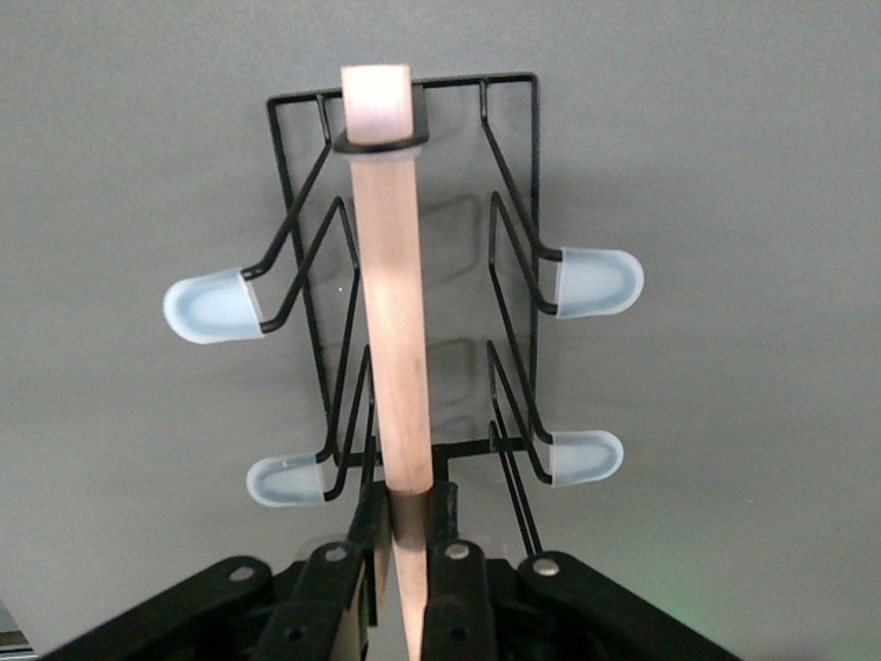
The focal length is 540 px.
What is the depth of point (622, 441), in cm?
36.3
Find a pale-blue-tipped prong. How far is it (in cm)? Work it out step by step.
Location: (209, 309)
Endpoints: (167, 321), (257, 300)
Size in pixels = √((257 − 167)² + (321 − 300)²) = 92 px
Physical size ≈ 2.2 cm
Depth = focal length × physical size / size in pixels = 540 × 2.2 / 92 = 12.9 cm
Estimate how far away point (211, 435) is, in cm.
34.4
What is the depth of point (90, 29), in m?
0.245
